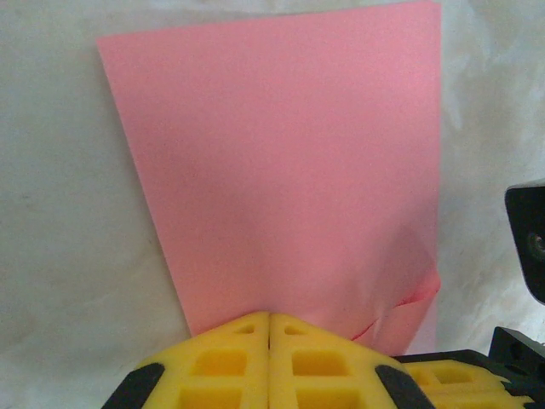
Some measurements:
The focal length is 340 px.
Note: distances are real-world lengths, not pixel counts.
Between the spot at (326, 231) and the spot at (467, 240), what's the distance? Spell it out.
eight centimetres
Is the separation between the spot at (64, 388) and the camera under 10 centimetres? True or false?
true
Is the spot at (141, 216) further away from the camera than the spot at (326, 231)? True or false?
false
Tell me if the spot at (454, 169) is beyond 30 centimetres from the camera. True or false?
false
